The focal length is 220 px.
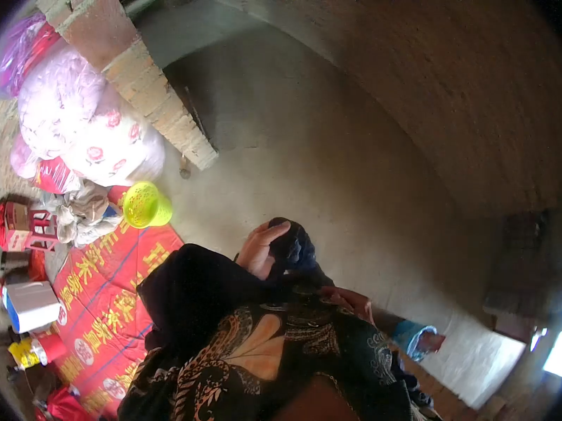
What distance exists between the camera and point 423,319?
4.090 feet

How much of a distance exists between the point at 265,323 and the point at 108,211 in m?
1.587

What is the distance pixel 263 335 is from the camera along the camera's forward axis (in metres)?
0.212

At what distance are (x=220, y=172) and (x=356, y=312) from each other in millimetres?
1249

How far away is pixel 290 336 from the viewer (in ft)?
0.684

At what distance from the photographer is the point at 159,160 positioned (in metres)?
1.228

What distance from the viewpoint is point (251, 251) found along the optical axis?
326 millimetres

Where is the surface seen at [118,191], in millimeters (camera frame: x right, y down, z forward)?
(-1168, -139, 1220)

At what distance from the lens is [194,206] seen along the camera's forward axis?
52.08 inches

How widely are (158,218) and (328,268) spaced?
110.3 centimetres

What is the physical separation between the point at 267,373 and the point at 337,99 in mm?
1626

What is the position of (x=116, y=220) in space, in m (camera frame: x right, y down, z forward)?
(-1.234, 0.074, 1.272)

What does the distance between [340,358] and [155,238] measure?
4.831 feet

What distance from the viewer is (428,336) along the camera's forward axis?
999 millimetres

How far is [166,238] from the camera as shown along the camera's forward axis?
130.7cm

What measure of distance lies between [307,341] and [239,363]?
78mm

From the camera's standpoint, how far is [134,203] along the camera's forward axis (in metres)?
1.069

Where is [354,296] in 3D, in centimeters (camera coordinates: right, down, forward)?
(13.3, 15.6, 35.2)
